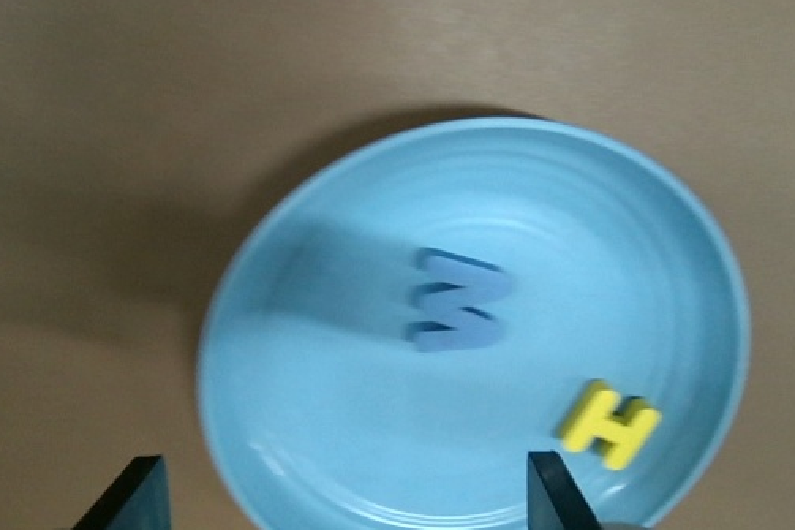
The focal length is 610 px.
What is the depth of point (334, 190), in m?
0.197
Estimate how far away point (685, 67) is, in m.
0.213
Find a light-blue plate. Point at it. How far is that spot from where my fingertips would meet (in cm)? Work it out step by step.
Where the fingertips would meet: pixel (348, 461), depth ≈ 16.4 cm
Light-blue plate: pixel (321, 458), depth ≈ 24.1 cm
Forward = object depth − fingertip depth = 24.1 − 16.4 = 7.7 cm
Right of the fingertips ≈ -1.6 cm
Down from the fingertips ≈ 2.7 cm
Total distance = √(forward² + right² + down²) = √(7.7² + (-1.6)² + 2.7²) = 8.3 cm
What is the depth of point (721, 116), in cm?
22.0
